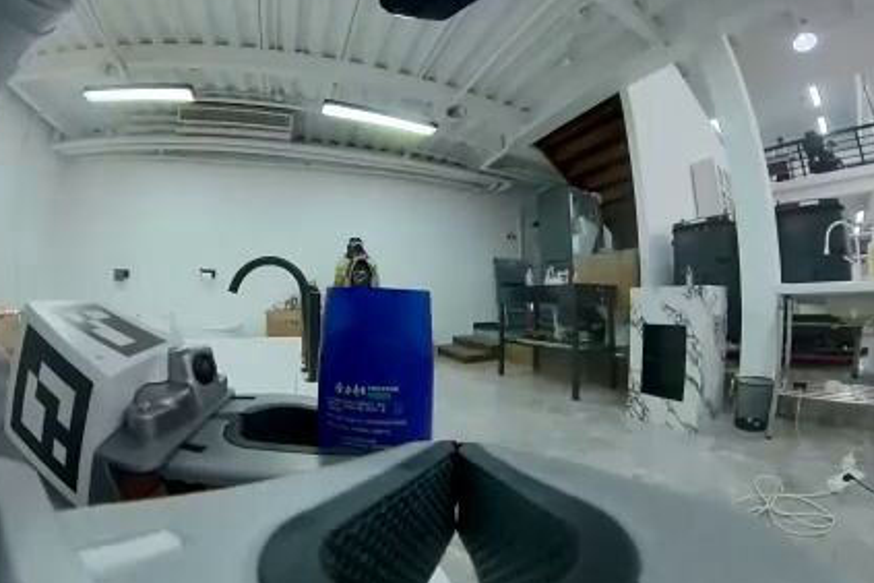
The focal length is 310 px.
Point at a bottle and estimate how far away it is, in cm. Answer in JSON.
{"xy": [377, 366], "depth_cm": 13.1}
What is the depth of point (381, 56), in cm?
233.4
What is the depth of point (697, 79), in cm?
309.4
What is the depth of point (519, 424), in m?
1.720
